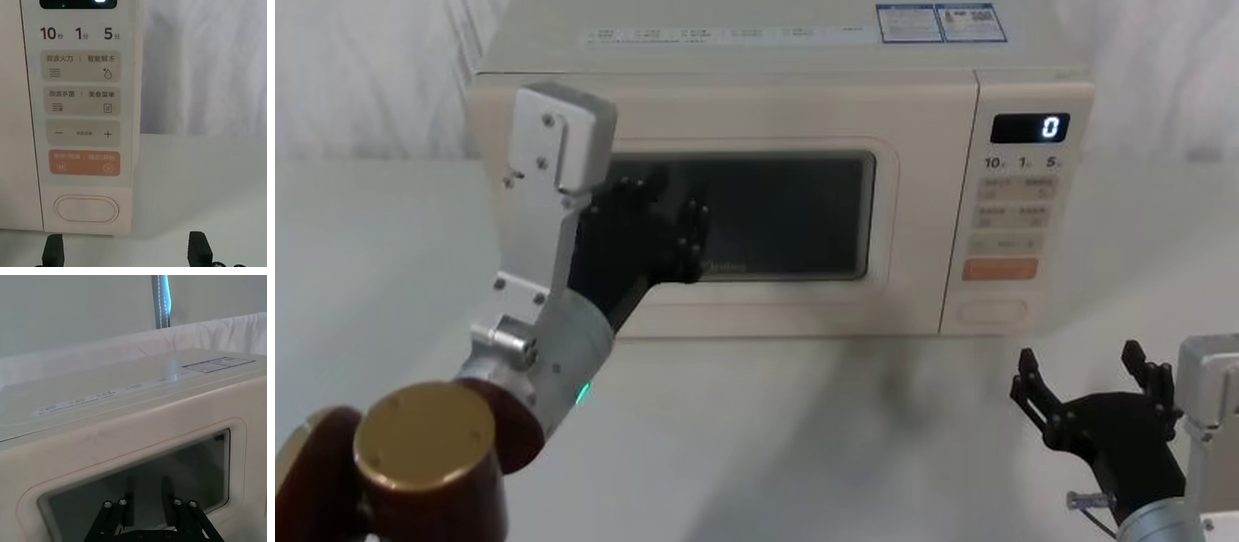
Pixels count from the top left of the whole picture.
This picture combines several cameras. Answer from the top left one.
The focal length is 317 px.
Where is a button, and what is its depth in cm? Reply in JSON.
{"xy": [86, 209], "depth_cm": 27.8}
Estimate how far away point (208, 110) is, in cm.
60.2
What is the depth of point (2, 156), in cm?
26.4
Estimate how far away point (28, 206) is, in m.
0.282
